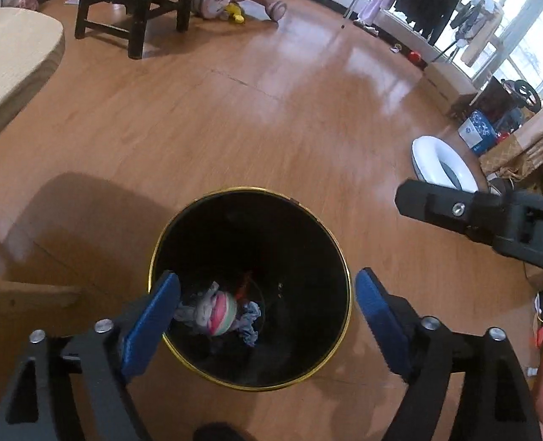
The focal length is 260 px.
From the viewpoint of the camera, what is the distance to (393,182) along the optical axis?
0.896 m

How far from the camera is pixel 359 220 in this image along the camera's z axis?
0.738 meters

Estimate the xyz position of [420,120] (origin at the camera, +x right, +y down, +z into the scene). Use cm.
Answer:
(95.3, -61.5, 135.3)

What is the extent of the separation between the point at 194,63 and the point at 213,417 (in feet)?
3.482

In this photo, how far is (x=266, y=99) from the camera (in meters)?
0.840

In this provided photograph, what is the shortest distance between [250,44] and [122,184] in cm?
93.3

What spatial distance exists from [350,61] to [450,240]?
3.982 ft

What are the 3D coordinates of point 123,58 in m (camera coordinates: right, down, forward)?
(-0.541, -0.584, 0.697)

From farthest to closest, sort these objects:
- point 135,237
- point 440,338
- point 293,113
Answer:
point 293,113 → point 135,237 → point 440,338

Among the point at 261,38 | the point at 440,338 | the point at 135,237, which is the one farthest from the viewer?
the point at 261,38

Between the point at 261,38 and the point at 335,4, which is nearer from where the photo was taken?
the point at 261,38

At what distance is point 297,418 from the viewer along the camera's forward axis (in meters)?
0.433

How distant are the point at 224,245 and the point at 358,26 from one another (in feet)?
9.394

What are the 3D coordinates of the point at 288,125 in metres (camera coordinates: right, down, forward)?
(0.056, -0.315, 0.816)

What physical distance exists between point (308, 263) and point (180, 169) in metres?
0.395

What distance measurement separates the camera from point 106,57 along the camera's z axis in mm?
670

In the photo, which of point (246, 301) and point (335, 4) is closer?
point (246, 301)

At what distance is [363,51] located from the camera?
5.298 ft

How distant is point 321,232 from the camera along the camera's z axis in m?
0.343

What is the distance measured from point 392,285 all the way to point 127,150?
0.806 metres

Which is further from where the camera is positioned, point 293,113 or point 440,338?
point 293,113

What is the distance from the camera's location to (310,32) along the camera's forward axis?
4.595ft

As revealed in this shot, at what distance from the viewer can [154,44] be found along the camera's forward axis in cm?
78.8
